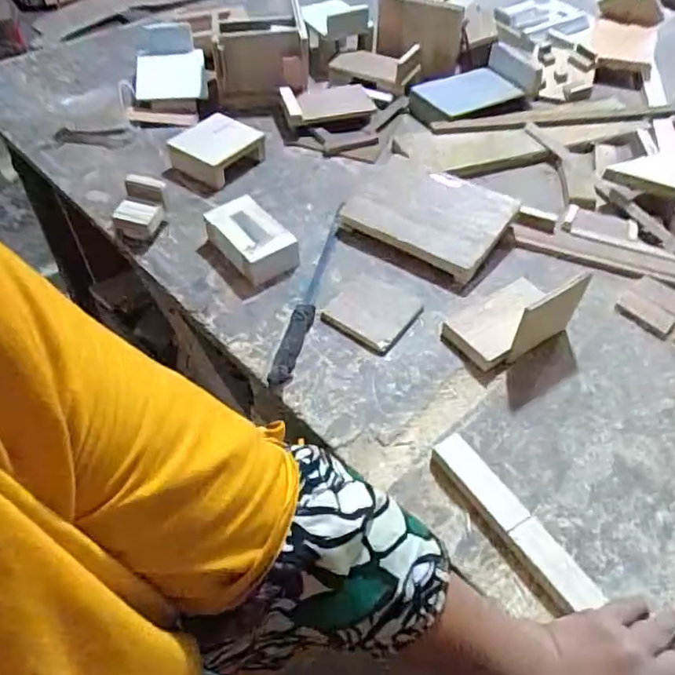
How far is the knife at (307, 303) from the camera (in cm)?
66.9
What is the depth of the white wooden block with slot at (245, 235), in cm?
70.2
